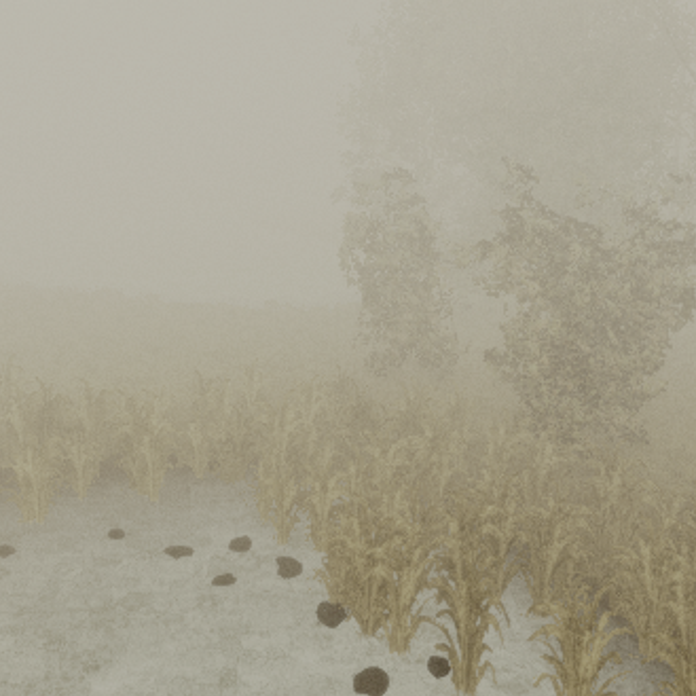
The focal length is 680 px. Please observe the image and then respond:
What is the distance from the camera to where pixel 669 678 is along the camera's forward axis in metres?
9.71

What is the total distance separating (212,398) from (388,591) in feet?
21.2

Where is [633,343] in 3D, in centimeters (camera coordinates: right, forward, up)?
(609, 1559, 20)

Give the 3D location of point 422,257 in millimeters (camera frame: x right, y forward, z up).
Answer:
(1882, 18021, 2476)

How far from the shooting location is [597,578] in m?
11.6

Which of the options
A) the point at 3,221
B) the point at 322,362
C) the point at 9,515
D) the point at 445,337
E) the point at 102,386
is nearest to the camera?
the point at 9,515

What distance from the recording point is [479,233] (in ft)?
90.4

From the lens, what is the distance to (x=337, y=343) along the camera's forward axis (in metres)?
22.5

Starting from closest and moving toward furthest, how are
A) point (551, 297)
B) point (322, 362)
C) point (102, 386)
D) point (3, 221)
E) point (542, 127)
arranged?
point (551, 297), point (102, 386), point (322, 362), point (542, 127), point (3, 221)

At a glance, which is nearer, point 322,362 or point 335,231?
point 322,362

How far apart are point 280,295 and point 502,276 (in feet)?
64.8

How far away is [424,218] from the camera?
17.2m

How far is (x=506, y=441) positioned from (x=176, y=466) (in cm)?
660

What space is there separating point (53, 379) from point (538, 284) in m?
12.5

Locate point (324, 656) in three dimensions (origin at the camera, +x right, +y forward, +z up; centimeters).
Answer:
(-37, 963, -407)

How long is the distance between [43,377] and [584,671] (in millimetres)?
15011

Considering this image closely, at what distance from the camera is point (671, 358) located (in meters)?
22.0

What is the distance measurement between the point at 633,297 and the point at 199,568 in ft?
33.5

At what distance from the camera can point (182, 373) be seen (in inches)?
770

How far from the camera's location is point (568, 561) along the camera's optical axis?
10503mm

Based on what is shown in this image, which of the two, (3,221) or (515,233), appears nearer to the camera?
(515,233)

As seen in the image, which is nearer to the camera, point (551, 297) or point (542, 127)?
point (551, 297)

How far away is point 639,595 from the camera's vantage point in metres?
9.77
